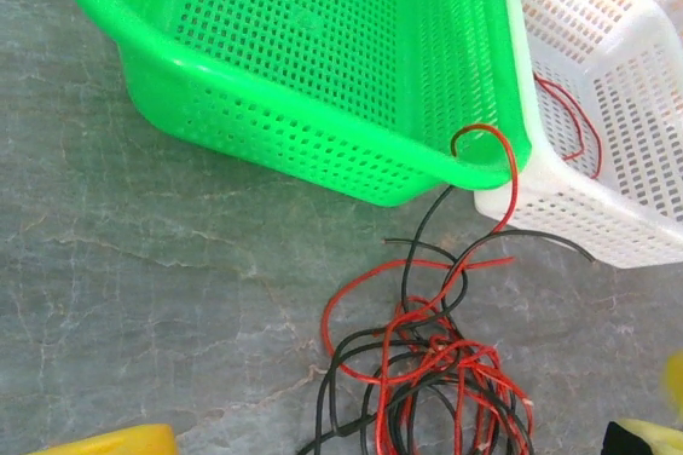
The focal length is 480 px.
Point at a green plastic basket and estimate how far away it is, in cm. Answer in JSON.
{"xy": [340, 84], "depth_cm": 36.7}
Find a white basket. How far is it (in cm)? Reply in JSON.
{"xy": [670, 165], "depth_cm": 47.5}
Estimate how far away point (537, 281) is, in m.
0.404
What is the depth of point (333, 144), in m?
0.260
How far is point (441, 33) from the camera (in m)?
0.405
